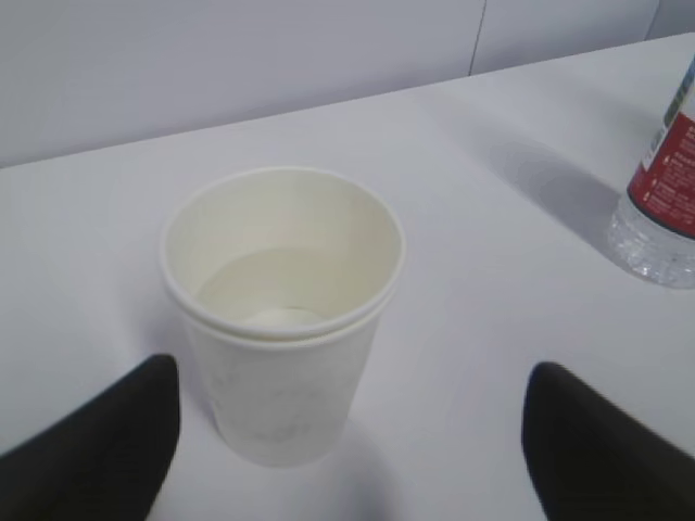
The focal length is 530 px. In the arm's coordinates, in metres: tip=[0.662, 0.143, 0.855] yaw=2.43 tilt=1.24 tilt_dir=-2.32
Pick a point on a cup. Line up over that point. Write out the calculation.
Cup: pixel (282, 358)
Spot straight below the gripper: below the image
Gap right in the image: about -0.018 m
Gap up in the image: about 0.012 m
Image right, in the arm's axes = (cos(yaw), sin(yaw)) = (cos(2.43), sin(2.43)) = (-0.757, 0.653)
Image up, in the arm's axes = (-sin(yaw), cos(yaw)) = (-0.653, -0.757)
Move = gap right * image right + gap up * image up = -0.018 * (-0.757, 0.653) + 0.012 * (-0.653, -0.757) = (0.006, -0.021) m
Target = tip + move = (0.662, 0.143) + (0.006, -0.021) = (0.668, 0.122) m
Distance to move = sqrt(0.006^2 + (-0.021)^2) = 0.022 m
Lined up already (within 0.02 m)? 0.022 >= 0.02, so no
